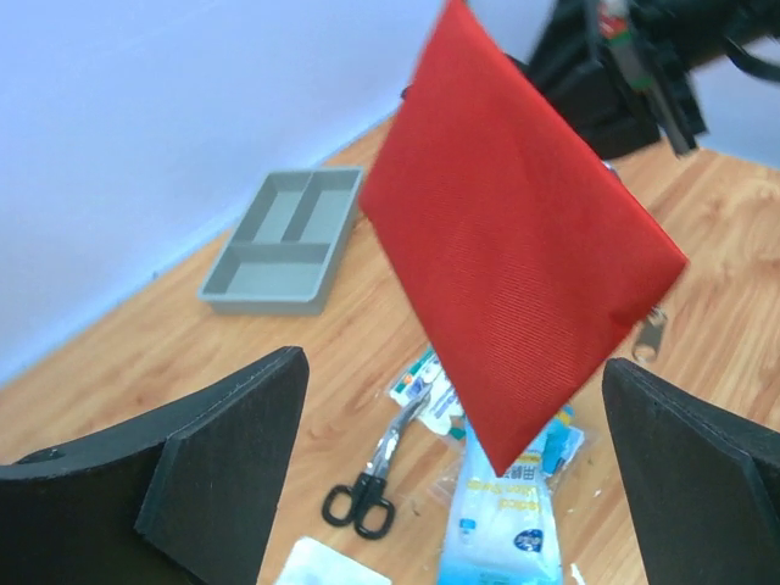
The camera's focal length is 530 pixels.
the red fabric pouch located at column 538, row 262 lateral displacement from the fingertips (cm) = 3.1 to the right
the red fabric pouch located at column 538, row 262 forward distance from tips along the tool axis (cm) = 5.6
